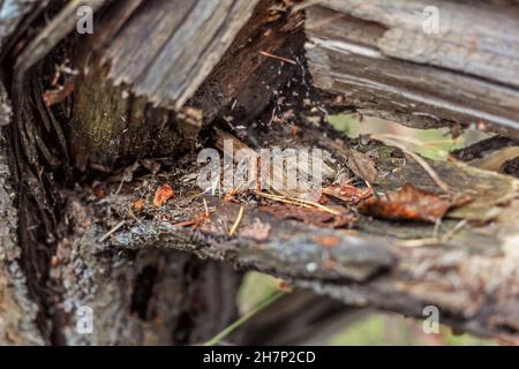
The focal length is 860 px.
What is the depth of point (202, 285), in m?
0.507
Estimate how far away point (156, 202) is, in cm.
40.0
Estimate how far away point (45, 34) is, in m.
0.349
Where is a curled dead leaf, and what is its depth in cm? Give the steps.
Pixel: (410, 205)
Edge pixels: (359, 206), (467, 200)
Size in pixels = √((467 − 359)² + (206 − 200)²) = 108 px
True size ≈ 4.5 cm
Distance = focal length × true size ÷ size in pixels = 860 × 4.5 ÷ 108 = 35.8 cm
